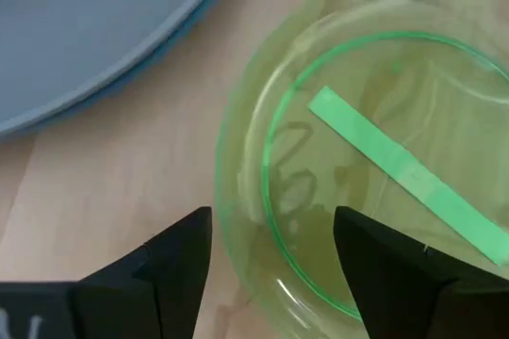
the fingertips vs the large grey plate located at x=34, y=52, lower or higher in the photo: lower
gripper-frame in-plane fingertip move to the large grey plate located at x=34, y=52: 9cm left, 6cm up
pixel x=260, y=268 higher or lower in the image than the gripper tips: lower
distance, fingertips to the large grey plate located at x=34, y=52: 11cm
